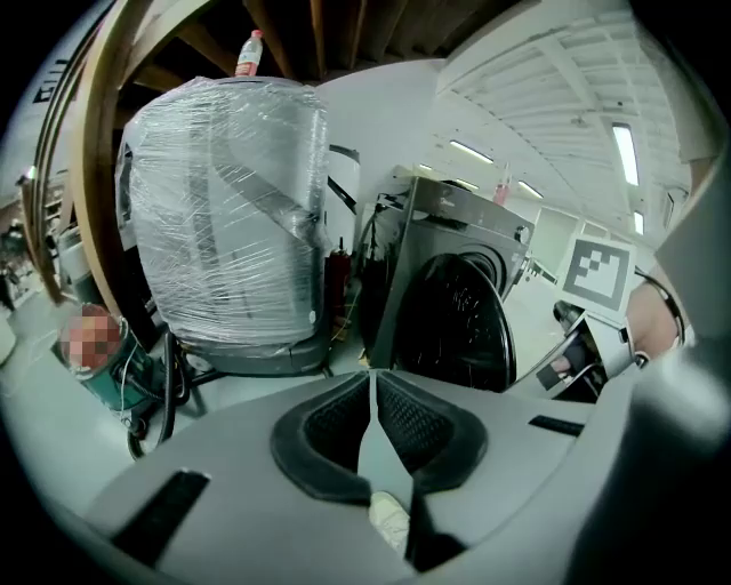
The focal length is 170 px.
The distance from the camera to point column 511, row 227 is 517 mm.
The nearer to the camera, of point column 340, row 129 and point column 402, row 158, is point column 340, row 129.
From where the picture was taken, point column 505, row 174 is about 542 mm away.
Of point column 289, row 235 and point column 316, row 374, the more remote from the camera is point column 316, row 374.
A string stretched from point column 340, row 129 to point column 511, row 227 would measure 1652 mm.
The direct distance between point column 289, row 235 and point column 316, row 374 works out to 647 mm.
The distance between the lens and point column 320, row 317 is 689 mm.
